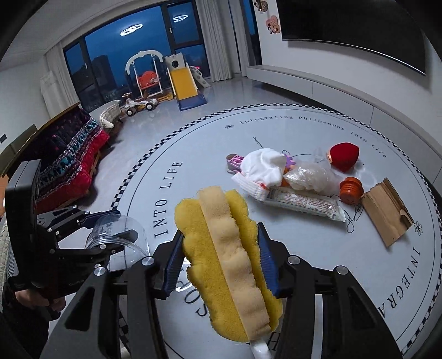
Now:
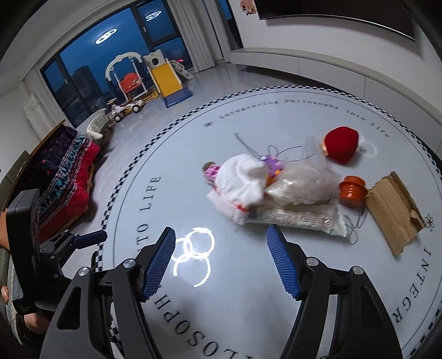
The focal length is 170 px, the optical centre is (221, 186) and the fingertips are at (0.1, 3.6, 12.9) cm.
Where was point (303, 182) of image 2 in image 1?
[314, 171]
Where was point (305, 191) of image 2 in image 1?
[316, 178]
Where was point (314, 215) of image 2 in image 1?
[320, 201]
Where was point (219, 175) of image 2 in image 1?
[244, 162]
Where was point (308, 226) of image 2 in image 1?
[315, 209]
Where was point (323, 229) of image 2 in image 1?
[326, 213]
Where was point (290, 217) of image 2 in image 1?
[301, 200]
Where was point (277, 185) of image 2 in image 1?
[293, 172]
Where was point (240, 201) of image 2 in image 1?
[263, 181]
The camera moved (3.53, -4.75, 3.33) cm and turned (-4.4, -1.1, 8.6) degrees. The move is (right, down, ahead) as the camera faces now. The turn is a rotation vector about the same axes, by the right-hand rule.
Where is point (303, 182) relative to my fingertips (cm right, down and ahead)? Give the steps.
In image 1: (314, 171)
Lens distortion: too large to triangulate
Depth ≈ 15.7 cm
Right of the camera ≈ 8.3 cm
Down from the camera ≈ -0.4 cm
From the fingertips = (right, down, depth) − fingertips = (8.3, -0.4, 15.7) − (0.1, 3.6, 12.9) = (8.2, -4.0, 2.8) cm
Would the fingertips close on that exact spot? no
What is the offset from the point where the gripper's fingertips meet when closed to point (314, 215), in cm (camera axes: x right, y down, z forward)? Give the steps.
In image 1: (320, 201)
Lens distortion: too large to triangulate
Depth ≈ 16.7 cm
Right of the camera ≈ 10.3 cm
Down from the camera ≈ 3.2 cm
From the fingertips = (right, down, depth) − fingertips = (10.3, 3.2, 16.7) − (0.1, 3.6, 12.9) = (10.2, -0.4, 3.8) cm
Would the fingertips close on that exact spot? no
